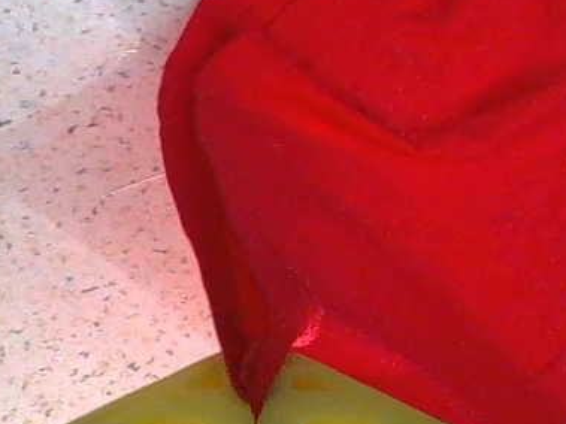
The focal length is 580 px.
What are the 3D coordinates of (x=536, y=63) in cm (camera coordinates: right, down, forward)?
(15.7, -9.2, 36.1)

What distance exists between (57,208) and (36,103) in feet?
0.141

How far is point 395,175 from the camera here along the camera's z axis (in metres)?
0.314

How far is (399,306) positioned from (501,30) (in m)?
0.171

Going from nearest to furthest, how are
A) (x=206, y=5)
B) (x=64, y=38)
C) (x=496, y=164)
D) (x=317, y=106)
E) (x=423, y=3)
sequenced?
(x=64, y=38) < (x=206, y=5) < (x=317, y=106) < (x=423, y=3) < (x=496, y=164)

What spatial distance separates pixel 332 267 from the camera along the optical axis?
0.986 ft

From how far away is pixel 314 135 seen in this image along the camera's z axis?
10.94 inches

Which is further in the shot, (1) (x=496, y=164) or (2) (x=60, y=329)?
(1) (x=496, y=164)

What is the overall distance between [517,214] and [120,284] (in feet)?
0.843

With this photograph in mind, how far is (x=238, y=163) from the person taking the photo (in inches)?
10.05

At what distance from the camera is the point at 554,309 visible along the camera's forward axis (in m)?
0.423

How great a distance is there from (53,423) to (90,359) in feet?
0.099

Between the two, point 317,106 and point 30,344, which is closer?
point 30,344

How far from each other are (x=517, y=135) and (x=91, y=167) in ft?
0.838

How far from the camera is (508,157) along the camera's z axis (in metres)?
0.361

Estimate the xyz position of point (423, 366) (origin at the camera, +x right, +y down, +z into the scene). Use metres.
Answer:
(0.083, 0.091, 0.358)

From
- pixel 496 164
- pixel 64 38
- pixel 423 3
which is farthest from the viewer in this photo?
pixel 496 164

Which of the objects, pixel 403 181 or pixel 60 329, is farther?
pixel 403 181

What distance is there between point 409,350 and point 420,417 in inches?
11.24

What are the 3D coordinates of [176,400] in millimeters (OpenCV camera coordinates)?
(-14, 24, 76)

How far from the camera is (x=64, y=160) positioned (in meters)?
0.231

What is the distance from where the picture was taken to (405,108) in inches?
12.34

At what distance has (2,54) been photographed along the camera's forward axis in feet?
0.692
